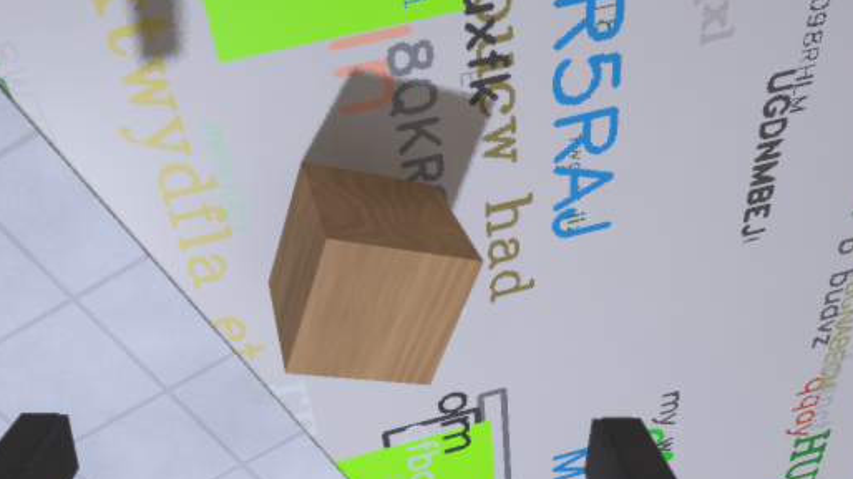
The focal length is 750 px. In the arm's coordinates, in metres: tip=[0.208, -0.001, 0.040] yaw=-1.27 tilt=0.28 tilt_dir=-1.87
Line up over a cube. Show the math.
Cube: pixel (369, 277)
Where the gripper would land: (273, 204)
Error right in the image ≈ 0.017 m
Error up in the image ≈ 0.000 m
Image right, in the arm's axes = (cos(yaw), sin(yaw)) = (cos(-1.27), sin(-1.27)) = (0.296, -0.955)
Image up, in the arm's axes = (-sin(yaw), cos(yaw)) = (0.955, 0.296)
Move = error right × image right + error up × image up = 0.017 × (0.296, -0.955) + 0.000 × (0.955, 0.296) = (0.005, -0.016) m
New position = tip + move = (0.208, -0.001) + (0.005, -0.016) = (0.213, -0.017) m
Length of the move = √(0.005² + (-0.016)²) = 0.017 m
Lined up already (within 0.02 m)? 0.017 < 0.02, so yes
